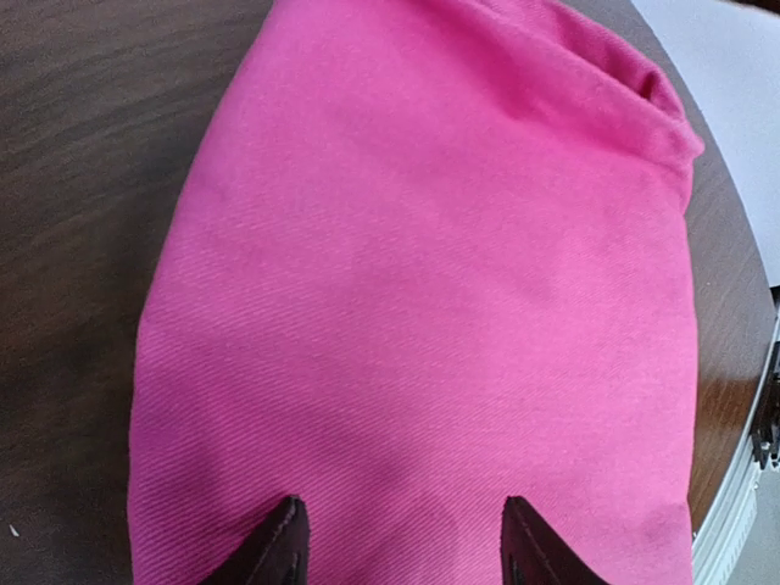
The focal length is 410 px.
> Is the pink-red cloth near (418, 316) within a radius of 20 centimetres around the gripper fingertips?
yes
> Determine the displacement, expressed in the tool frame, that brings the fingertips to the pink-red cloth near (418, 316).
0.4 centimetres to the right, 2.7 centimetres up, 5.9 centimetres forward
